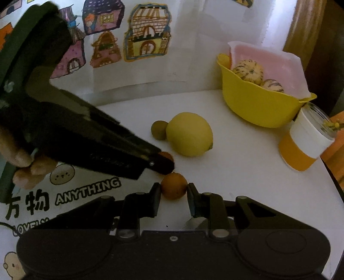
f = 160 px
need width of the large yellow lemon near (x=189, y=134)
[inches] Answer in a sentence.
A gripper closing on the large yellow lemon near (x=189, y=134) needs an opening of about 2.1 inches.
Which one is less deep in the scene, the small orange-brown round fruit near (x=173, y=186) or the yellow plastic bowl near (x=258, y=107)? Answer in a sentence.
Of the yellow plastic bowl near (x=258, y=107) and the small orange-brown round fruit near (x=173, y=186), the one nearer the lens is the small orange-brown round fruit.
